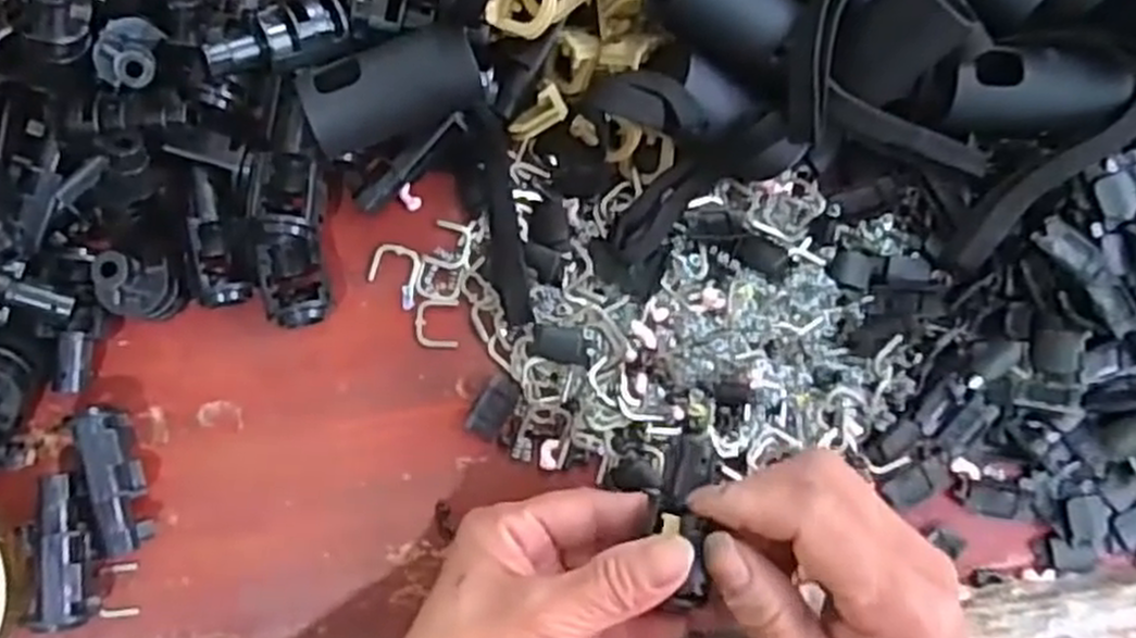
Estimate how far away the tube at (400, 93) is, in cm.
29.9
